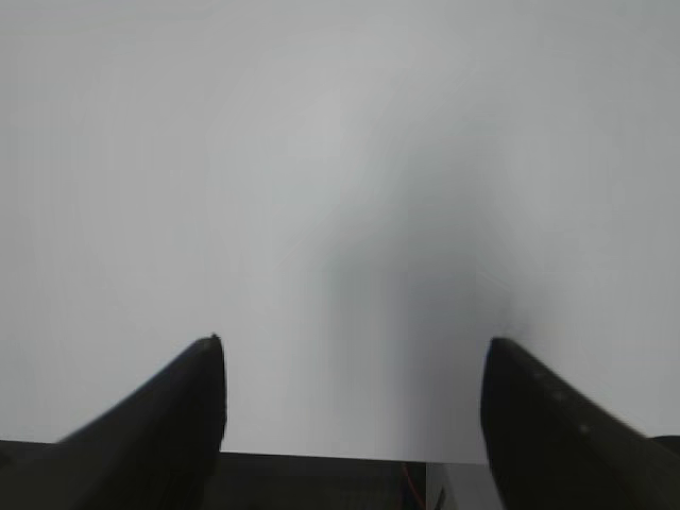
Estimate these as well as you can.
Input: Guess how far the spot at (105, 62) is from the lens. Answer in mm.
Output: about 292 mm
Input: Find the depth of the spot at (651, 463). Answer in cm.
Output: about 7.3 cm
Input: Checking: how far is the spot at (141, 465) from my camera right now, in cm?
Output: about 7.3 cm
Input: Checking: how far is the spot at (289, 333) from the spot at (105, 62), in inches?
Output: about 7.2 in
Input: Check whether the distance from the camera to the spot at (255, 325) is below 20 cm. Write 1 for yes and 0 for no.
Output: 0
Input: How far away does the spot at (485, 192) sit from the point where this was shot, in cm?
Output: about 28.8 cm
